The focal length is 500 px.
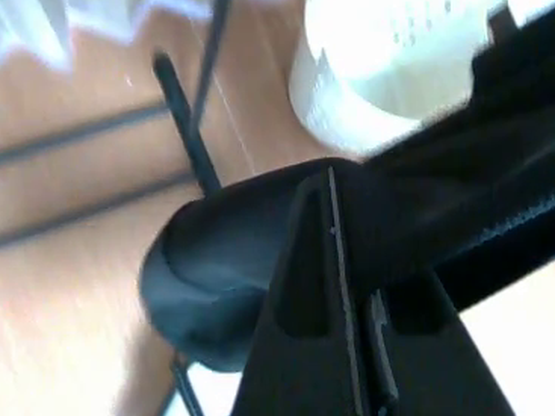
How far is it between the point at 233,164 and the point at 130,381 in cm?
52.1

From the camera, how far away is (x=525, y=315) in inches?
51.07

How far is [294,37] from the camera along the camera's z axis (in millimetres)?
1282

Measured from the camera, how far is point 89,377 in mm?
1028

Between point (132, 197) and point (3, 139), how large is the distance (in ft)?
0.939

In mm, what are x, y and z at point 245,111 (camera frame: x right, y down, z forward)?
(-78, -235, 1207)

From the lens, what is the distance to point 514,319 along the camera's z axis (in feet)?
4.221

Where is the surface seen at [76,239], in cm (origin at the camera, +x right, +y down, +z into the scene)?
(-42.5, 6.6, 107.0)

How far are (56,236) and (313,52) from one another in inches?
25.62

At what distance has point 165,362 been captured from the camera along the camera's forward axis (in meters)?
1.064

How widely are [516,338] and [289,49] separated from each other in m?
0.958

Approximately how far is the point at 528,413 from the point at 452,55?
0.913 m

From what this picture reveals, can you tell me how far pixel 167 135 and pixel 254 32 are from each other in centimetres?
35.2

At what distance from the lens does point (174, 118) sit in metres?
1.173

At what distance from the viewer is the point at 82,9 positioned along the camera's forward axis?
1058 mm

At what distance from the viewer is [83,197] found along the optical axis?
3.575ft

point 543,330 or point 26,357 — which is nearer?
point 26,357

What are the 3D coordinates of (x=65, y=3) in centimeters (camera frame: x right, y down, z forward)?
(-42.7, -41.3, 102.0)

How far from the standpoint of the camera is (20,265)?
3.401ft
